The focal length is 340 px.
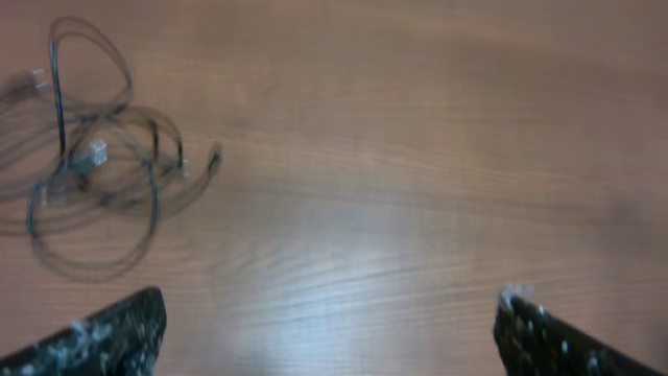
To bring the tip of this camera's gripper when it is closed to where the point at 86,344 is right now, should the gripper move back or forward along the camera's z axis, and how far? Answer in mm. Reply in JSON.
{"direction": "back", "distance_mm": 30}

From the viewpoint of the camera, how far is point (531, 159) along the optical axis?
1.788 ft

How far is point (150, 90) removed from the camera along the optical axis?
475 mm

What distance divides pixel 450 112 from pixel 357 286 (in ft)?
1.103

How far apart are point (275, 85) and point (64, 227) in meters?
0.325

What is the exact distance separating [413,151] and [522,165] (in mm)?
182

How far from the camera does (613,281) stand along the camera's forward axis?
1.519 feet

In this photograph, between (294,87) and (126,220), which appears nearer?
(126,220)

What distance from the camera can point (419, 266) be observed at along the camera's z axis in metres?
0.422

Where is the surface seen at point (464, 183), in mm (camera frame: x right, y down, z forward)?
(191, -8, 497)

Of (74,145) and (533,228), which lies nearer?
(74,145)

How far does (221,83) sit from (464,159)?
38.5cm

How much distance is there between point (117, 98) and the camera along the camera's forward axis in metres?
0.459

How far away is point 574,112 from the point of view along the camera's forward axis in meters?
0.622

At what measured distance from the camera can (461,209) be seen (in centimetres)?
47.4

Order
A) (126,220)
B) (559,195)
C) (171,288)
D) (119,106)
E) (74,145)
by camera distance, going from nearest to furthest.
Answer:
(171,288), (126,220), (74,145), (119,106), (559,195)

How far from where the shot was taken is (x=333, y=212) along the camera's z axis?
43.6 cm

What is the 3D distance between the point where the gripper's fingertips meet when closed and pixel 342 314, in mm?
303

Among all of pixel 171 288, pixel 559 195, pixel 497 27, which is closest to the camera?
pixel 171 288

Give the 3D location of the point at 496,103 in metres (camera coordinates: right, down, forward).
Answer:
(0.283, -0.149, 0.593)

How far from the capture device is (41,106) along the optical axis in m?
0.433

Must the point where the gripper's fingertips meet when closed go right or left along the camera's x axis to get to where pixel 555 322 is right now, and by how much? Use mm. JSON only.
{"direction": "right", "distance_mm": 50}

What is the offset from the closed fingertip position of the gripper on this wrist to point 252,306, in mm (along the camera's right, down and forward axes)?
(-89, 93, 271)

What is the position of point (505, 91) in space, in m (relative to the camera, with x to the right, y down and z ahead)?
(0.311, -0.177, 0.614)

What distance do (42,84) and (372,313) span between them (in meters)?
0.522

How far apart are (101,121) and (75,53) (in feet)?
0.444

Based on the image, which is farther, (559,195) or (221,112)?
(559,195)
